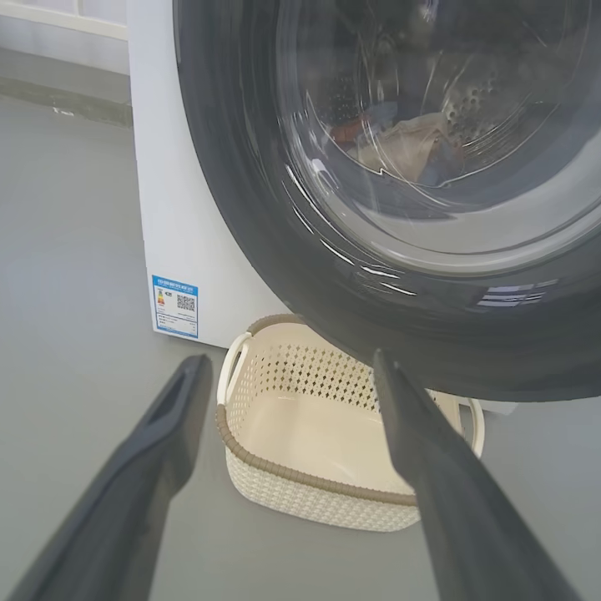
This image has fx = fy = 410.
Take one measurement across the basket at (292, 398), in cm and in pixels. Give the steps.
Real size: about 24.3 cm
Edge pixels: (264, 318), (336, 525)
Size in the image = sqrt((336 - 264)^2 + (525 - 318)^2) = 219 px
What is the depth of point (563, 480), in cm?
56.3
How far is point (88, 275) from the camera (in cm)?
70.4
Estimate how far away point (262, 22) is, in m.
0.340
